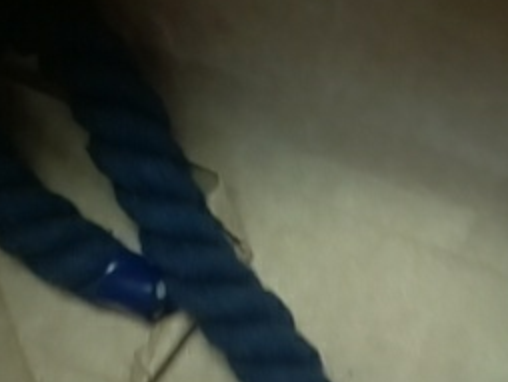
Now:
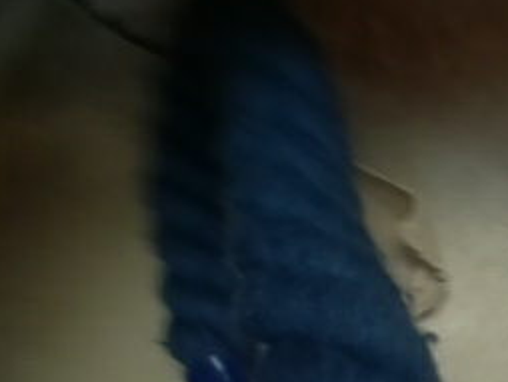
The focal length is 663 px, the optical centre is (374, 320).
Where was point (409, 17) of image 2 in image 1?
[182, 10]
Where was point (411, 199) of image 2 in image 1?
[215, 177]
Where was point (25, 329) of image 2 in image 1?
out of view
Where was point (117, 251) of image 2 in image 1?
out of view
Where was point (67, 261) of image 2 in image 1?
out of view
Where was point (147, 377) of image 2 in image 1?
out of view
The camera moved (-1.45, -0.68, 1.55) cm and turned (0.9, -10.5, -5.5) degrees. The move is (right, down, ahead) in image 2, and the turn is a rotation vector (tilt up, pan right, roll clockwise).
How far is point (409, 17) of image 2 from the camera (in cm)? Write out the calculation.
In image 1: (182, 10)
Lens distortion: too large to triangulate
Depth by eye ≈ 12.2 cm
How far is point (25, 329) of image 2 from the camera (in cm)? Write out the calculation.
In image 1: out of view, so can't triangulate
Depth by eye ≈ 14.5 cm
